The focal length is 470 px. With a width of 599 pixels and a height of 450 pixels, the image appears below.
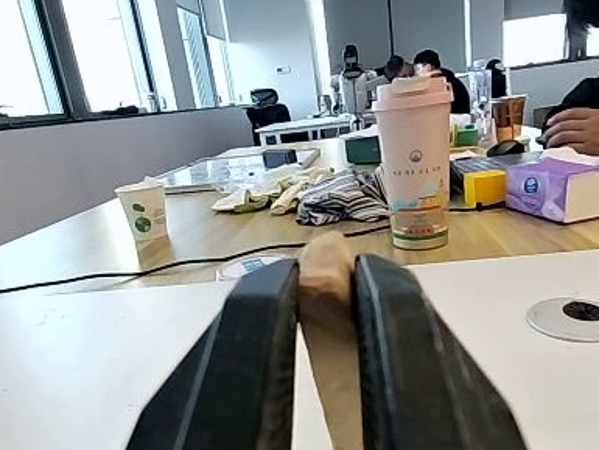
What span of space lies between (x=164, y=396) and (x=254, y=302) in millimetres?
20

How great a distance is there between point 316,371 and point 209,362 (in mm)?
36

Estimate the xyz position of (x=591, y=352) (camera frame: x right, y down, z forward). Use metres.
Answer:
(0.143, 0.062, 0.227)

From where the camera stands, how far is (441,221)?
45.3 cm

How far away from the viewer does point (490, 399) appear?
0.196 feet

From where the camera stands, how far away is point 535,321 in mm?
256

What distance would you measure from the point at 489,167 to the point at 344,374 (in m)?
0.567

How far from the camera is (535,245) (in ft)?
1.356

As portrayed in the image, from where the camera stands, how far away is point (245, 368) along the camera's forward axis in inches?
2.52

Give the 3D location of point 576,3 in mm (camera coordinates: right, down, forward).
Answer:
(413, -329, 692)

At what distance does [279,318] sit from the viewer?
7.3 cm

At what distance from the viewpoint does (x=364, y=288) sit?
81mm

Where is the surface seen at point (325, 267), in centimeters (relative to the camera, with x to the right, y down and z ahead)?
(0.5, 0.8, 9.4)

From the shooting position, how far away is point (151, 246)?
58.7cm

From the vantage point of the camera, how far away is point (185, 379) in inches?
2.53
